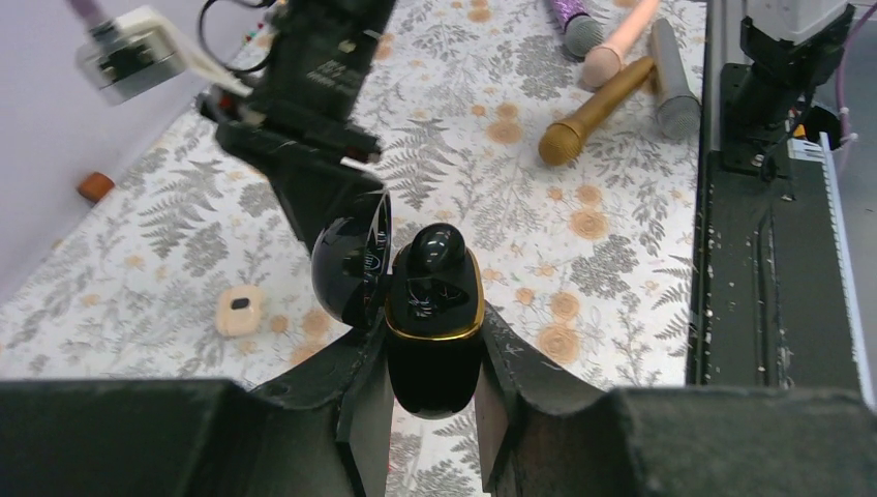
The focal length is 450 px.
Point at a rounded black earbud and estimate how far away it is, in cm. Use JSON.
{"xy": [436, 256], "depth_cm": 11.4}
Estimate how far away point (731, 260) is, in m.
0.452
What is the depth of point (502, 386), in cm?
8.0
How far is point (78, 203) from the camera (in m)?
0.562
